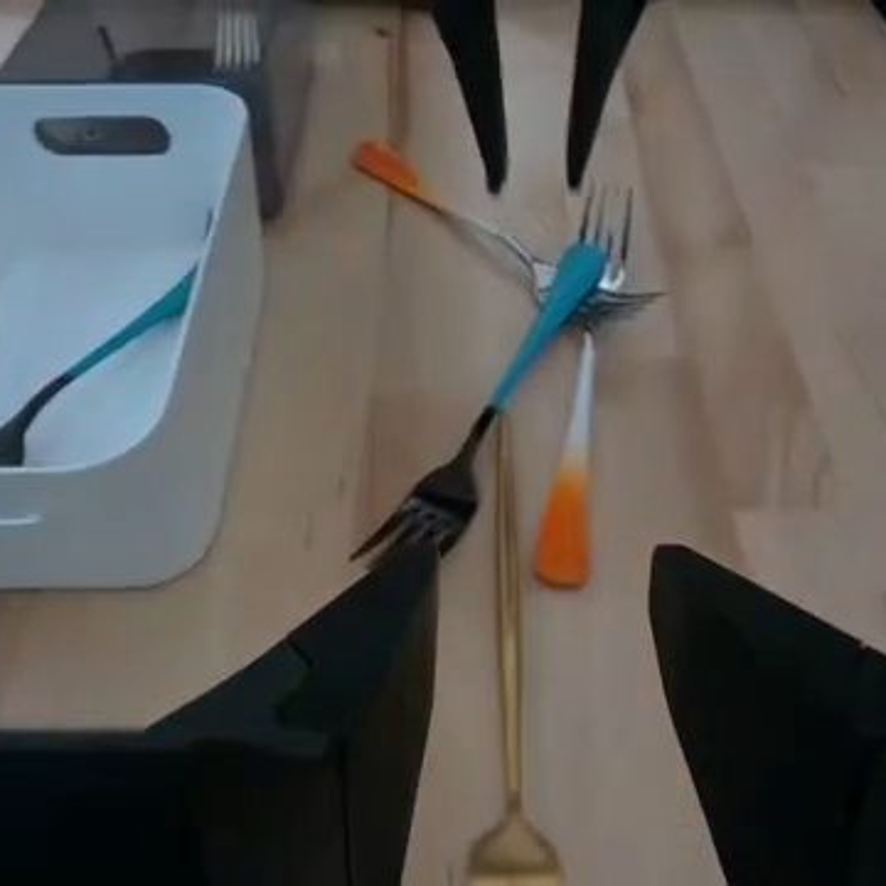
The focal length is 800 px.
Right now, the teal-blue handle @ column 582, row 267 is 27.8 centimetres from the gripper tips.
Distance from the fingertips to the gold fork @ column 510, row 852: 15.8 centimetres.
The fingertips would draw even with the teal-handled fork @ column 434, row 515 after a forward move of 17.6 centimetres.
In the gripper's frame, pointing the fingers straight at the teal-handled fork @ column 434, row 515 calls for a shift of 3.0 centimetres left and 6.9 centimetres down.
